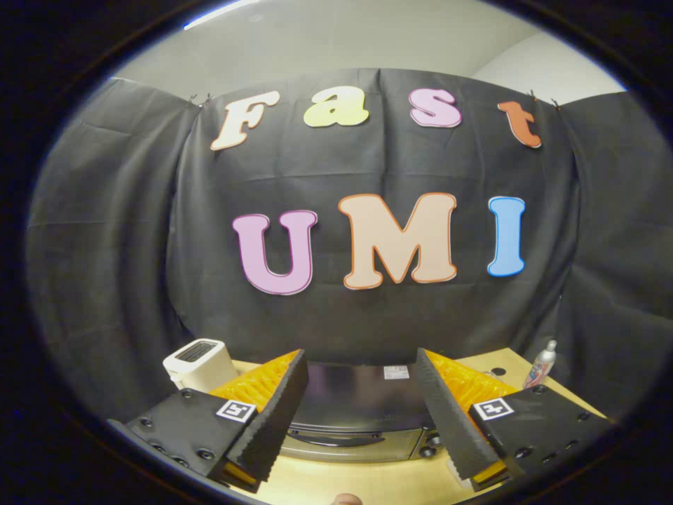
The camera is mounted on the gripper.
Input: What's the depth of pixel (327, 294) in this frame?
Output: Approximately 692 millimeters.
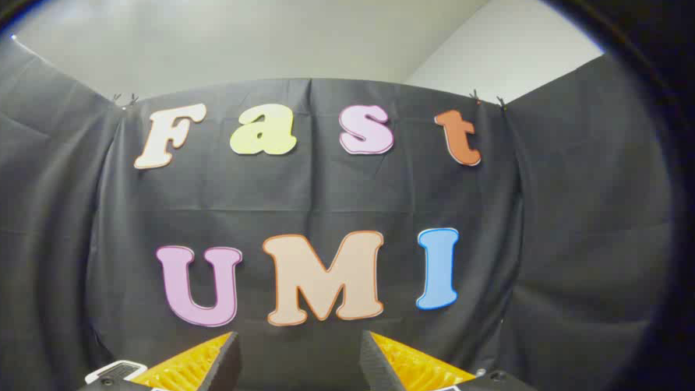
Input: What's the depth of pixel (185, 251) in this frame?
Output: Approximately 640 millimeters.
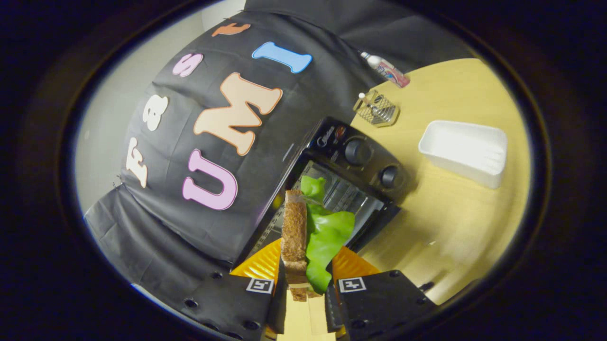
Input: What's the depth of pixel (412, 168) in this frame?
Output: Approximately 243 millimeters.
